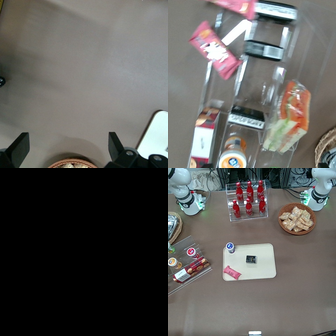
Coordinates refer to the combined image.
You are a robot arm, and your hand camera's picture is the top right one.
The forward distance from the fingertips along the gripper's axis to the sandwich at (290, 115) is 113 mm.
The lateral correction needed for the sandwich at (290, 115) is to the right.
